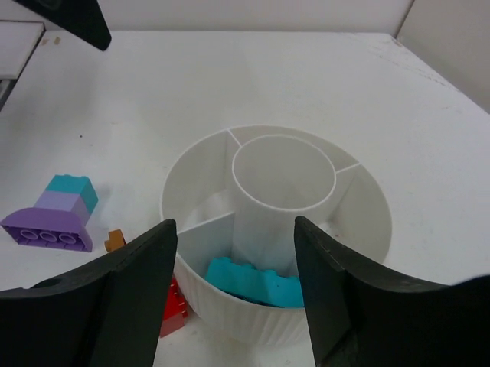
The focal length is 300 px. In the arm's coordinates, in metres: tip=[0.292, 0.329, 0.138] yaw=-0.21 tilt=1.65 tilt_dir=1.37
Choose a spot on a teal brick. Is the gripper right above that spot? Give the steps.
Teal brick: at (69, 183)
Where the gripper would land: (227, 281)
Gap right in the image ≈ -0.146 m
Gap up in the image ≈ 0.102 m
Image right, in the arm's axes = (cos(yaw), sin(yaw)) = (cos(-0.21), sin(-0.21)) = (0.978, -0.208)
Image up, in the arm's axes = (-sin(yaw), cos(yaw)) = (0.208, 0.978)
Move = gap right * image right + gap up * image up = -0.146 * (0.978, -0.208) + 0.102 * (0.208, 0.978) = (-0.122, 0.130) m
Goal = tip + move = (0.292, 0.329) + (-0.122, 0.130) = (0.170, 0.459) m
Length of the move = sqrt((-0.122)^2 + 0.130^2) = 0.178 m
Lined up (within 0.02 m)? 0.178 >= 0.02, so no
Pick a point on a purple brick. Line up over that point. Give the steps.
Purple brick: at (66, 202)
Where the gripper would land: (227, 281)
Gap right in the image ≈ -0.140 m
Gap up in the image ≈ 0.081 m
Image right, in the arm's axes = (cos(yaw), sin(yaw)) = (cos(-0.21), sin(-0.21)) = (0.978, -0.208)
Image up, in the arm's axes = (-sin(yaw), cos(yaw)) = (0.208, 0.978)
Move = gap right * image right + gap up * image up = -0.140 * (0.978, -0.208) + 0.081 * (0.208, 0.978) = (-0.120, 0.108) m
Goal = tip + move = (0.292, 0.329) + (-0.120, 0.108) = (0.172, 0.437) m
Length of the move = sqrt((-0.120)^2 + 0.108^2) = 0.161 m
Lined up to begin with (within 0.02 m)? 0.161 >= 0.02, so no
